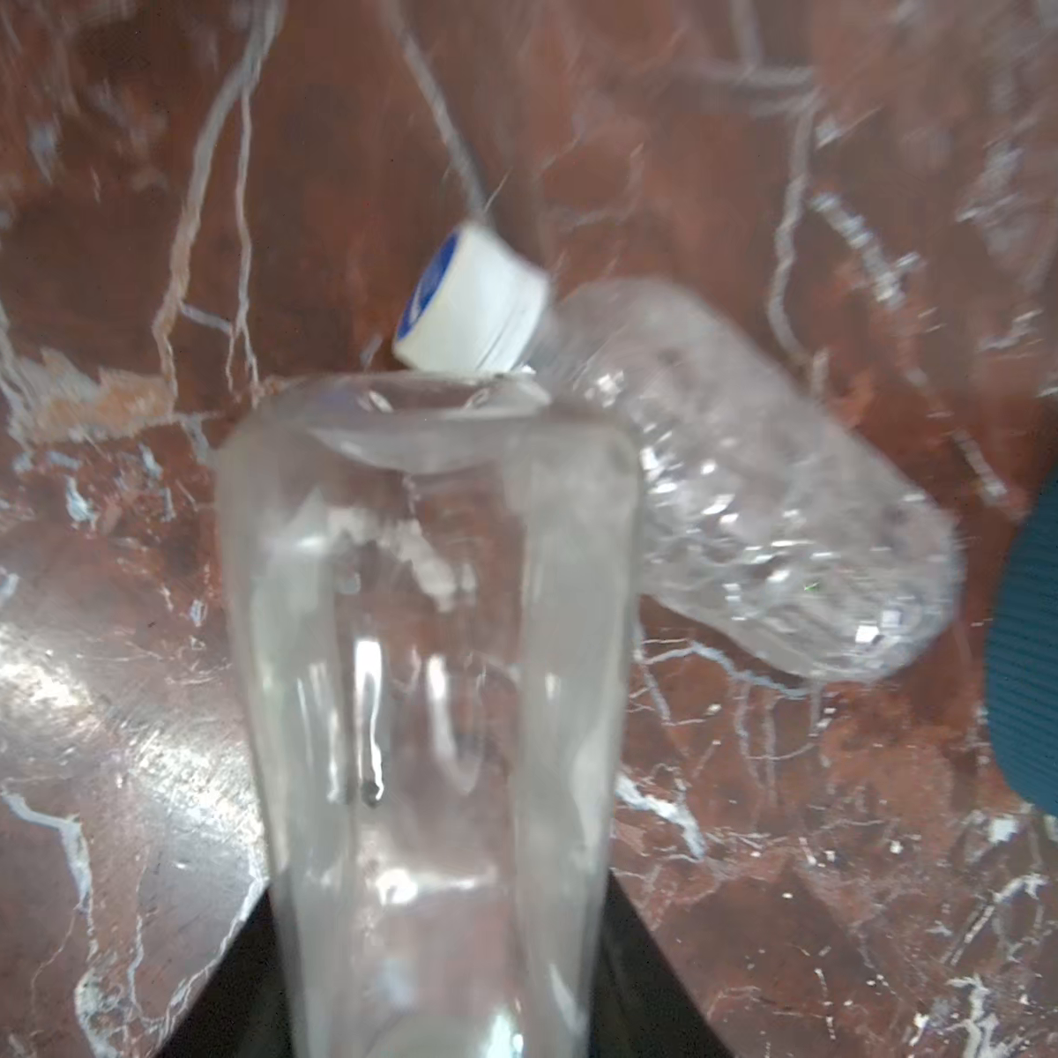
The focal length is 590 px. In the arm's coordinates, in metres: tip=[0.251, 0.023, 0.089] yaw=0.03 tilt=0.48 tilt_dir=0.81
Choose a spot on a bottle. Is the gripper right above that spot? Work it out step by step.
Bottle: at (801, 548)
Going straight down, the gripper lands at: (346, 674)
Error right in the picture ≈ 0.097 m
Error up in the picture ≈ 0.038 m
Picture right, in the arm's axes = (cos(yaw), sin(yaw)) = (cos(0.03), sin(0.03)) = (1.000, 0.030)
Picture up, in the arm's axes = (-sin(yaw), cos(yaw)) = (-0.030, 1.000)
Move = error right × picture right + error up × picture up = 0.097 × (1.000, 0.030) + 0.038 × (-0.030, 1.000) = (0.096, 0.041) m
Target = tip + move = (0.251, 0.023) + (0.096, 0.041) = (0.347, 0.064) m
Length of the move = √(0.096² + 0.041²) = 0.104 m
Lined up (within 0.02 m)? 0.104 ≥ 0.02, so no
